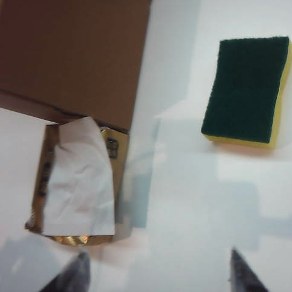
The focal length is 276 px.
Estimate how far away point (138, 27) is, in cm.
36.7
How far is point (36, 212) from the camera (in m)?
0.319
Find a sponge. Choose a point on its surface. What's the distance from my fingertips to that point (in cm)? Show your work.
Where the fingertips would meet: pixel (161, 252), depth: about 9.6 cm
Sponge: pixel (248, 91), depth: about 26.6 cm
Ahead = object depth - fingertip depth = 26.6 - 9.6 = 17.0 cm
Right of the fingertips: about 6.8 cm
Down from the fingertips: about -8.9 cm
Distance = sqrt(ahead^2 + right^2 + down^2) = sqrt(17.0^2 + 6.8^2 + (-8.9)^2) = 20.4 cm
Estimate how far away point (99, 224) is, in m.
0.300
